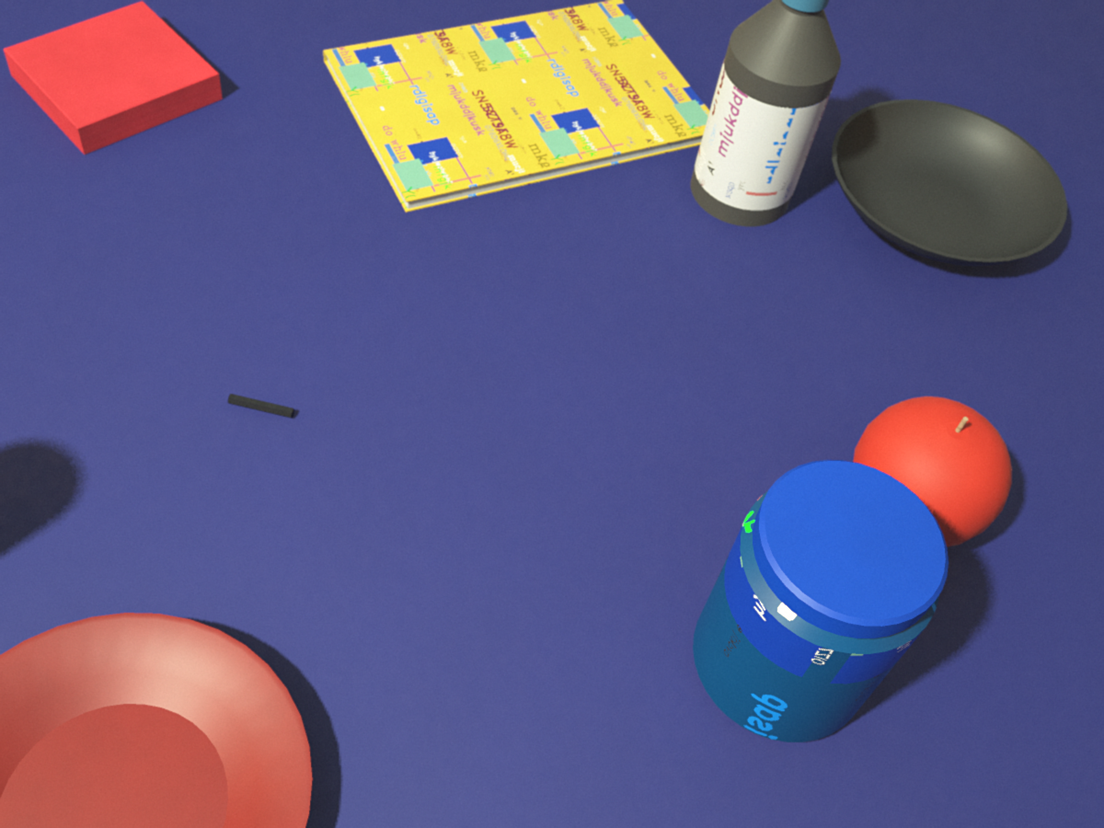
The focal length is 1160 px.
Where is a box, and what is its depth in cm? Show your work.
Position in the image: (113, 75)
Edge pixels: (38, 104), (187, 44)
Size in pixels = √((187 - 38)² + (104 - 44)²) = 161 px
True size ≈ 10.5 cm
Depth = focal length · true size / size in pixels = 1160 · 10.5 / 161 = 75.7 cm
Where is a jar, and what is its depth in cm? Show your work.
Position in the image: (818, 599)
Edge pixels: (737, 536), (895, 664)
Size in pixels = √((895 - 737)² + (664 - 536)²) = 203 px
True size ≈ 8.5 cm
Depth = focal length · true size / size in pixels = 1160 · 8.5 / 203 = 48.6 cm
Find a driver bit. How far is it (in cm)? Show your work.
Position in the image: (260, 406)
Edge pixels: (228, 398), (293, 413)
Size in pixels = √((293 - 228)² + (413 - 398)²) = 67 px
True size ≈ 3.7 cm
Depth = focal length · true size / size in pixels = 1160 · 3.7 / 67 = 64.1 cm
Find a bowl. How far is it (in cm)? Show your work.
Position in the image: (948, 182)
Edge pixels: (833, 145), (1063, 222)
Size in pixels = √((1063 - 833)² + (222 - 145)²) = 243 px
True size ≈ 16.0 cm
Depth = focal length · true size / size in pixels = 1160 · 16.0 / 243 = 76.4 cm
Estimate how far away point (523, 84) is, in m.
0.83
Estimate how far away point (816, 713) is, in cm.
52.7
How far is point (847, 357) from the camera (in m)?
0.72
